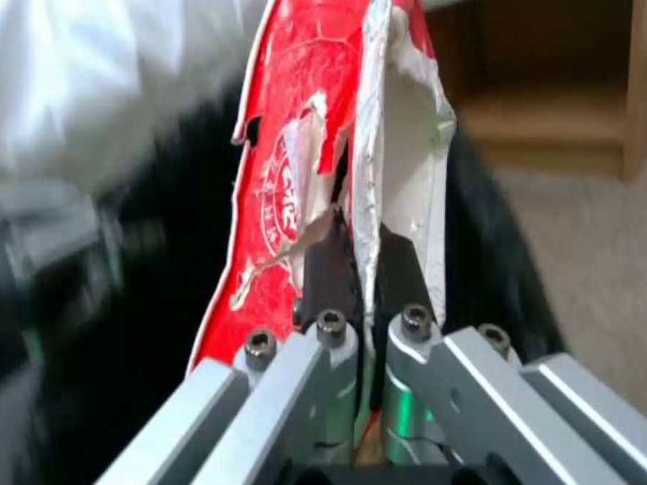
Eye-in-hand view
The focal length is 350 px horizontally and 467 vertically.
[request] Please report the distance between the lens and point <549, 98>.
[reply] roughly 692 mm
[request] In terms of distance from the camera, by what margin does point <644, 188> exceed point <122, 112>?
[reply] roughly 101 mm
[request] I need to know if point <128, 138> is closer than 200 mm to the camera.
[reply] no
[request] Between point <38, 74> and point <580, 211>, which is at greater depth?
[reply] point <580, 211>
